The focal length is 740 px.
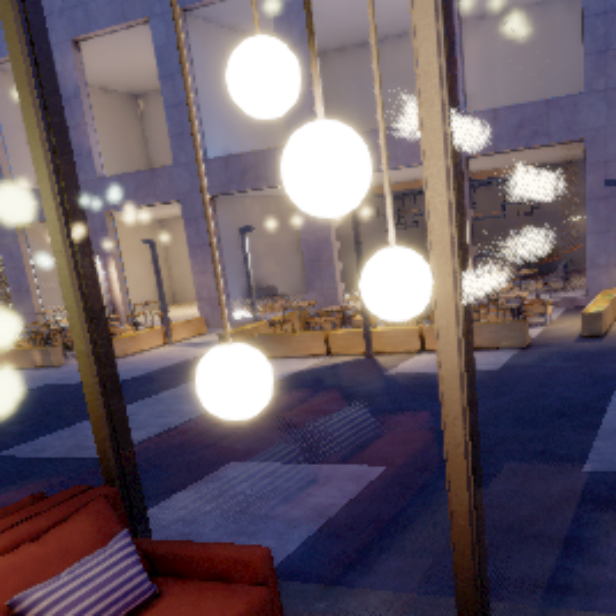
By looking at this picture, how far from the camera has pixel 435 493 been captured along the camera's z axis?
6.66 metres

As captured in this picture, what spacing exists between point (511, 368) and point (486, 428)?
365 cm

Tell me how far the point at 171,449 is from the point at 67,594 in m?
6.71

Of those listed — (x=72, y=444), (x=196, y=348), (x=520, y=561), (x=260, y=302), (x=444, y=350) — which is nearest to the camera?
(x=444, y=350)

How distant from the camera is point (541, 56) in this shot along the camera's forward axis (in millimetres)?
26462

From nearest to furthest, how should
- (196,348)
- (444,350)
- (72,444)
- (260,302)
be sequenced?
(444,350) < (72,444) < (196,348) < (260,302)

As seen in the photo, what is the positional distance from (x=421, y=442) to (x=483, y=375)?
12.2 ft

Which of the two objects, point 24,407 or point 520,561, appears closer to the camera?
point 520,561

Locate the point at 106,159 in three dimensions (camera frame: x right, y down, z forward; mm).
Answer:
(-7904, -5492, 31936)

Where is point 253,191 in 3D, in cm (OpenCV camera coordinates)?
(-154, -323, 2365)

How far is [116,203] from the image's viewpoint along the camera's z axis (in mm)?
25295

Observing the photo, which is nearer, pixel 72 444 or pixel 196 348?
pixel 72 444

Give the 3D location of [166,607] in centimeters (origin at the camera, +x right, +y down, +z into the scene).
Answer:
(-65, 138, 321)

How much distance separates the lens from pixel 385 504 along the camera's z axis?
653cm

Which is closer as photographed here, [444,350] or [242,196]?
[444,350]

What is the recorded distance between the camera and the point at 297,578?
17.1ft

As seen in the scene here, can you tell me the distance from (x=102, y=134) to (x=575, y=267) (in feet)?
62.8

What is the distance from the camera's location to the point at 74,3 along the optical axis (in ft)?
81.7

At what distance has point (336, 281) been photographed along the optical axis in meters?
22.1

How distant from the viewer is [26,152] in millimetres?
28329

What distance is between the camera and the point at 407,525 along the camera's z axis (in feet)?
19.6

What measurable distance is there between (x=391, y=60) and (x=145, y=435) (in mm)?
21775

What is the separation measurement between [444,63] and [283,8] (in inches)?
789
